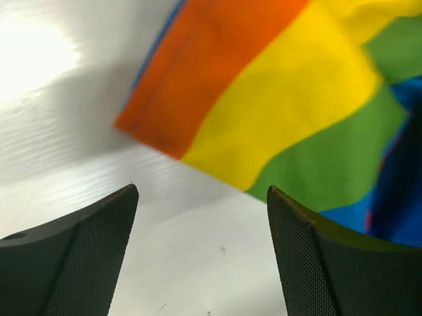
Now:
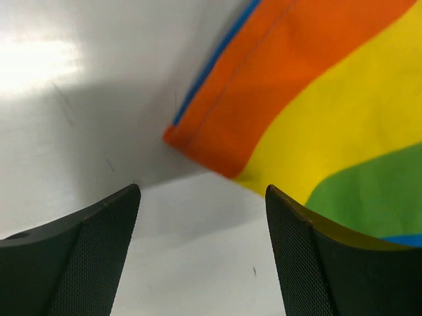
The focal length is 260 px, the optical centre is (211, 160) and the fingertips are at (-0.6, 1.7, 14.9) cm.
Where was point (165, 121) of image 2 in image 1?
[114, 109]
